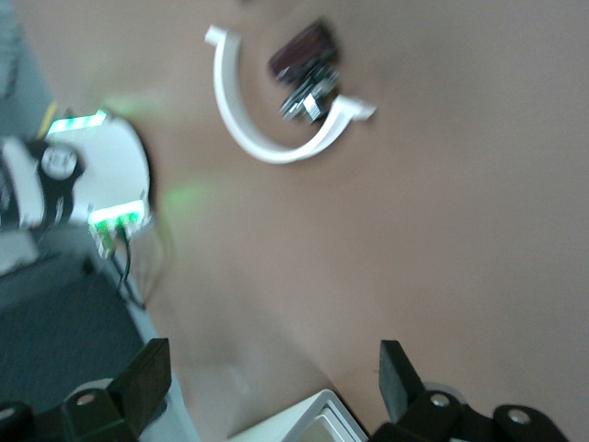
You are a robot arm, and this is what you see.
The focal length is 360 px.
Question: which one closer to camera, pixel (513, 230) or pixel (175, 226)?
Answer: Pixel (513, 230)

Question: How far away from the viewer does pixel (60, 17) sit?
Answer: 577 mm

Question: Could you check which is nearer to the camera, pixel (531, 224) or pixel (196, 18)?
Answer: Pixel (531, 224)

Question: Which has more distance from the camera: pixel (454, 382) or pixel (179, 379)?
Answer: Pixel (179, 379)

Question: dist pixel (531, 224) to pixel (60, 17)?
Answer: 725 mm

